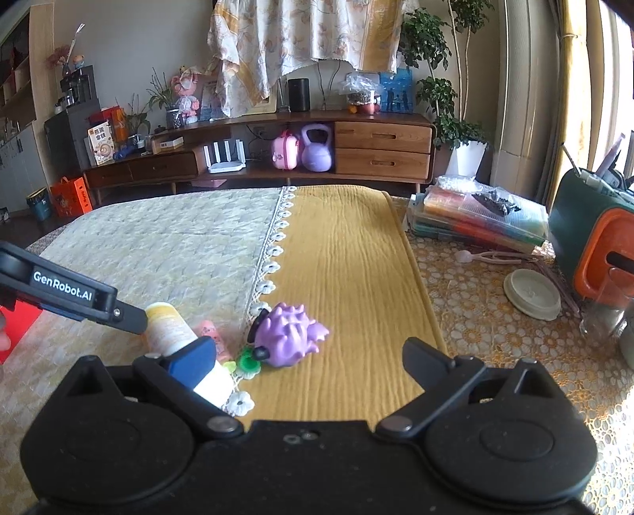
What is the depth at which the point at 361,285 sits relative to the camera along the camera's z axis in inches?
12.56

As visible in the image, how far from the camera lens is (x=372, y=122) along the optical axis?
1.337 metres

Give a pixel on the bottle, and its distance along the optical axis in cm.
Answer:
(170, 331), 21.3 cm

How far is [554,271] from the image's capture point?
0.312 meters

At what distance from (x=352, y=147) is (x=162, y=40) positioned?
63.07 inches

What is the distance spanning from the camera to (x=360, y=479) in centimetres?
4.2

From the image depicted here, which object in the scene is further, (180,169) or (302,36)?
(180,169)

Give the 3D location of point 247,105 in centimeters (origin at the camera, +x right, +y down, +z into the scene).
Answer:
(-38.9, -101.8, 159.4)

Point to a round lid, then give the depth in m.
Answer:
[531,293], 0.278 m

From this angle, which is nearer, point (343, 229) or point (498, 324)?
point (498, 324)

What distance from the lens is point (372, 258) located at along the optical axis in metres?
0.357

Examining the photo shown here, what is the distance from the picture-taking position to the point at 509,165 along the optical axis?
1.243 meters

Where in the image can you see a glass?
(606, 313)

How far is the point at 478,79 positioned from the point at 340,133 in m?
0.868

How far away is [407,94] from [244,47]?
39.61 inches

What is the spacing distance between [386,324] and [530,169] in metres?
1.516

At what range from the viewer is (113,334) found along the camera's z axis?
266 millimetres

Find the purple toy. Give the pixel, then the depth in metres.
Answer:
[287,335], 0.214 metres

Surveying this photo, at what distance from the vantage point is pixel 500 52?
0.993 metres

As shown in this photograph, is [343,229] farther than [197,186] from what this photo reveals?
No

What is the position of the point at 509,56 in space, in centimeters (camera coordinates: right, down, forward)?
(100.4, -108.3, 92.8)
